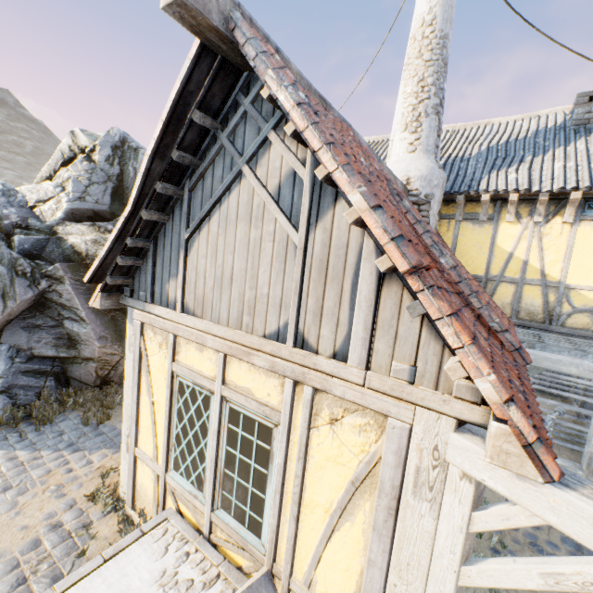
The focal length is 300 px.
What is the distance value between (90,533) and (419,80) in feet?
33.7

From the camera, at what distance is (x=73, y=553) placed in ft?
12.0

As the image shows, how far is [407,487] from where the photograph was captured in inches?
81.3

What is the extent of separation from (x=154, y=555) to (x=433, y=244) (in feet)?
15.2

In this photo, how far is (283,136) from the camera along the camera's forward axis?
2580mm

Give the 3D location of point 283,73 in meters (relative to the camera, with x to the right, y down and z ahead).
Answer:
(-0.10, -1.58, 2.11)

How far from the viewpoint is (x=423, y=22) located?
22.3ft

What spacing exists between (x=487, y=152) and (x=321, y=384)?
343 inches

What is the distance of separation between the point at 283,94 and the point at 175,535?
14.4 feet

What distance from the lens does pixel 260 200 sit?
2.75 meters

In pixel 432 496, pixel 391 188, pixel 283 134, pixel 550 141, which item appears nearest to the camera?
pixel 432 496

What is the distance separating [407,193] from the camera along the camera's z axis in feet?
22.4

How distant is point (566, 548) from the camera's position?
453 cm

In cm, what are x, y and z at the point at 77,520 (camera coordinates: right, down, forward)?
(-303, 310, 411)

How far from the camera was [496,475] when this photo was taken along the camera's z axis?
1674mm

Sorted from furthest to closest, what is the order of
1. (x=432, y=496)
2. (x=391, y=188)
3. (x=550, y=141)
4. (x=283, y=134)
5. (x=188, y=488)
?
1. (x=550, y=141)
2. (x=391, y=188)
3. (x=188, y=488)
4. (x=283, y=134)
5. (x=432, y=496)

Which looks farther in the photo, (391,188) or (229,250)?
(391,188)

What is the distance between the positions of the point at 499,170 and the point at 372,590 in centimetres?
832

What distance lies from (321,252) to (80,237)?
7776mm

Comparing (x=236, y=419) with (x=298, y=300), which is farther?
(x=236, y=419)

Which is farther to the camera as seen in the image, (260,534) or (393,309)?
(260,534)

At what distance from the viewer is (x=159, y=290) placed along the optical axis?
3723mm

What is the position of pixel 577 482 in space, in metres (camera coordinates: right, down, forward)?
(1.45, 0.96, 1.53)
